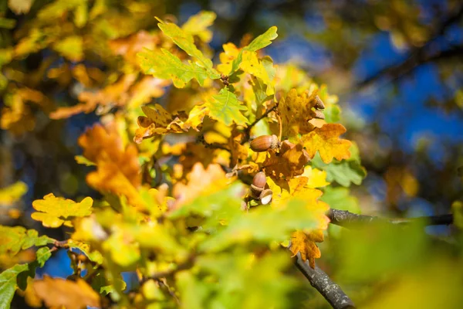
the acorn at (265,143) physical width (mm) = 15
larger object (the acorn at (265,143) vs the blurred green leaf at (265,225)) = blurred green leaf
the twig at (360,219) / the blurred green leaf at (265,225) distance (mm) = 141
